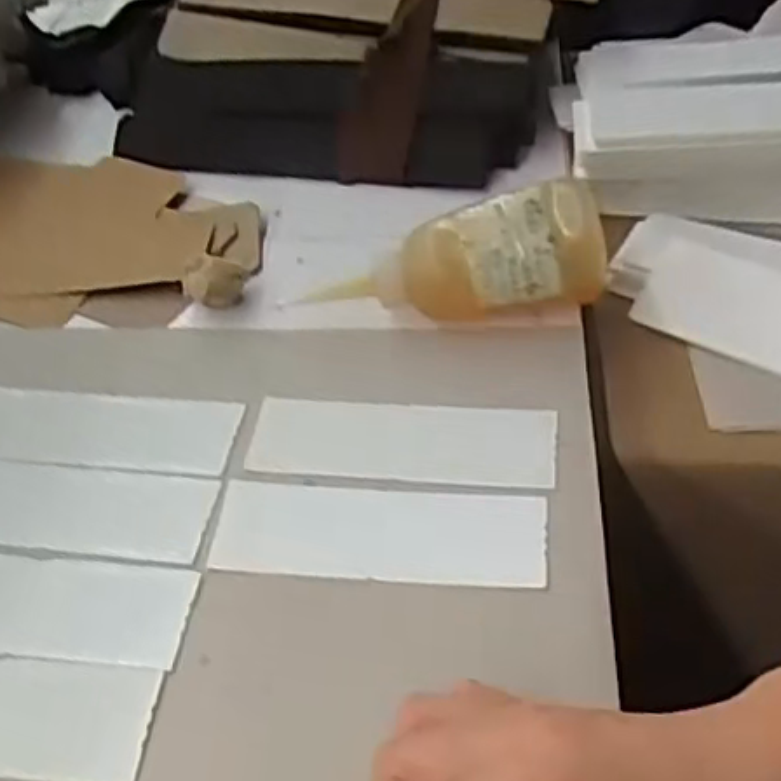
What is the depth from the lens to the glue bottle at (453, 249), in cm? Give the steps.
Edges: (295, 303), (605, 251)
Real size across the view ≈ 16.9 cm
Size in the image = √((605 - 295)² + (303 - 251)²) = 314 px
Focal length ≈ 990 px
Distance = focal length × real size / size in the image = 990 × 16.9 / 314 = 53.3 cm
